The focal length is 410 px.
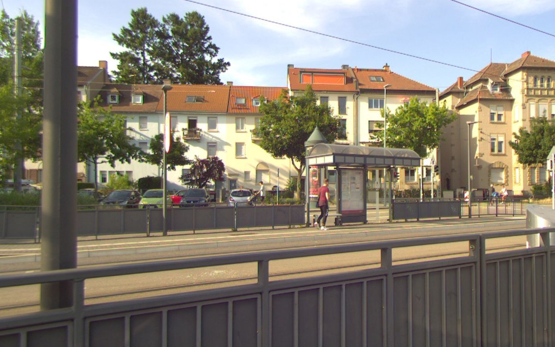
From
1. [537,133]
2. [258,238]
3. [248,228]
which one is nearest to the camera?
[258,238]

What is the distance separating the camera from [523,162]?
157 ft

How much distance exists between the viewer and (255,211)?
573 inches

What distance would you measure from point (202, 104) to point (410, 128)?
2453cm

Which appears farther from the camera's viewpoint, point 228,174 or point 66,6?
point 228,174

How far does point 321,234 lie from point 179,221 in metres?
4.62

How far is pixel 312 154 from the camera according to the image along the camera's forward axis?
1510cm

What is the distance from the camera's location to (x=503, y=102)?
50.1 m

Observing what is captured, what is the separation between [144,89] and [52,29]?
174ft

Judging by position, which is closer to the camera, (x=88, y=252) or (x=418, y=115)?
(x=88, y=252)

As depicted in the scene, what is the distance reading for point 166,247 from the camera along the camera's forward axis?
10290 mm

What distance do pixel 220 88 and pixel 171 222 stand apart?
134ft

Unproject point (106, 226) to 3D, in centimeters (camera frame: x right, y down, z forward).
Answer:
(-504, 150, 1246)

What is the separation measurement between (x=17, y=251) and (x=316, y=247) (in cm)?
660

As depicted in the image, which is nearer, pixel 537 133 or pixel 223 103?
pixel 537 133

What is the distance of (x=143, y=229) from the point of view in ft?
42.1

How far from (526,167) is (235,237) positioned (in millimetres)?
48543

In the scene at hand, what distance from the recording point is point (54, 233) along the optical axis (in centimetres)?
1181

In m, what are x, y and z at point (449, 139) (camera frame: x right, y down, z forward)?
(23.92, -4.59, 54.79)

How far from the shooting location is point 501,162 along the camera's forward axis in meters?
49.7

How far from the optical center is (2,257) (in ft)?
29.0

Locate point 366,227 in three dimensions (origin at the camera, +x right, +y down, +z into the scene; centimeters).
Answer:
(294, 171, 1313)

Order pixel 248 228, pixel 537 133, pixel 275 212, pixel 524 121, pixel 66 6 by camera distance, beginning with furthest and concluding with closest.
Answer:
pixel 524 121 > pixel 537 133 > pixel 275 212 > pixel 248 228 > pixel 66 6
